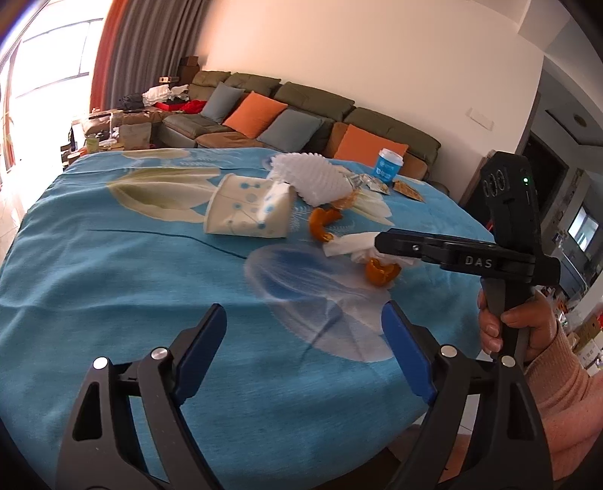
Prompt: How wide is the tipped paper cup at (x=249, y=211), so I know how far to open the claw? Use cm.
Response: 7.4 cm.

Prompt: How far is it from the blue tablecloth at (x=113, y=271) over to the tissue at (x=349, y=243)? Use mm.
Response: 205 mm.

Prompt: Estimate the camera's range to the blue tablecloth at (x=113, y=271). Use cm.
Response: 12.4 cm.

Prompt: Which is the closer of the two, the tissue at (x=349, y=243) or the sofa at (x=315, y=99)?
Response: The tissue.

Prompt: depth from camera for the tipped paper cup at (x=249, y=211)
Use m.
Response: 0.195 m.

